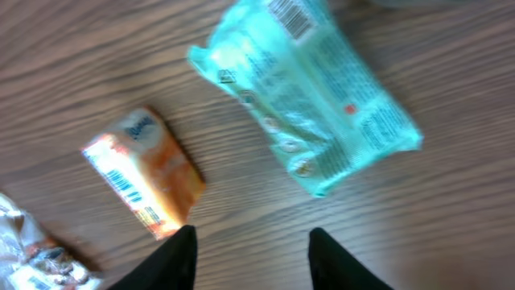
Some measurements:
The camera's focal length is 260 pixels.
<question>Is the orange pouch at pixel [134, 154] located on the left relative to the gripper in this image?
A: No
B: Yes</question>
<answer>B</answer>
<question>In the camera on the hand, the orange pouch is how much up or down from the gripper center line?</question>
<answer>up by 0.4 centimetres</answer>
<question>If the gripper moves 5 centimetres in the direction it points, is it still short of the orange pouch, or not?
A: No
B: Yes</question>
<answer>B</answer>
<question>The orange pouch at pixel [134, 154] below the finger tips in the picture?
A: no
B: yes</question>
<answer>A</answer>
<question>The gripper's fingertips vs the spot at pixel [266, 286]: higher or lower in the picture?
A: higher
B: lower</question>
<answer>A</answer>
